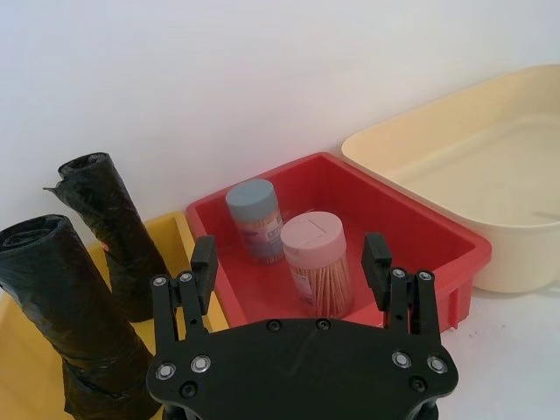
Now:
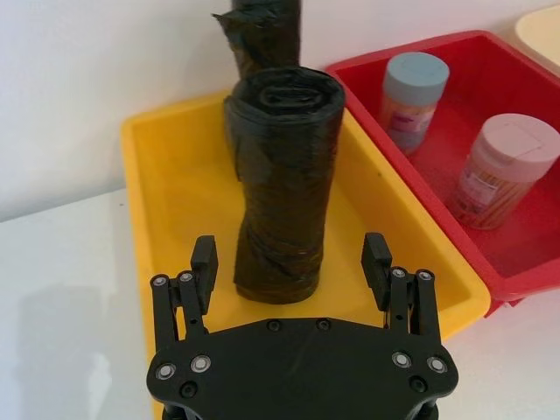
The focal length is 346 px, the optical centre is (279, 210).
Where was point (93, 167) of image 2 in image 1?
out of view
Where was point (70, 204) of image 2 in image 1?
out of view
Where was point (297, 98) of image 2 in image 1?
[35, 237]
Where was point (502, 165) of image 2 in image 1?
[297, 256]
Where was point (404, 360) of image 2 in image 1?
on the gripper
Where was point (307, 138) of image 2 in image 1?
[27, 264]
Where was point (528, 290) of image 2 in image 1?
hidden
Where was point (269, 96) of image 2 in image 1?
[13, 239]
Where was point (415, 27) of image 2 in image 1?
[259, 162]
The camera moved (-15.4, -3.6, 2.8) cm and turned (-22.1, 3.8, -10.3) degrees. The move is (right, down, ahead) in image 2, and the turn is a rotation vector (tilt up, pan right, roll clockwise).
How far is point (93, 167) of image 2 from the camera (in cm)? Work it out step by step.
Same point in image 1: out of view, so can't triangulate
Depth by eye ≈ 32.8 cm
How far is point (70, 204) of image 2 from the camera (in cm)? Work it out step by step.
Same point in image 1: out of view, so can't triangulate
Depth by eye ≈ 33.6 cm
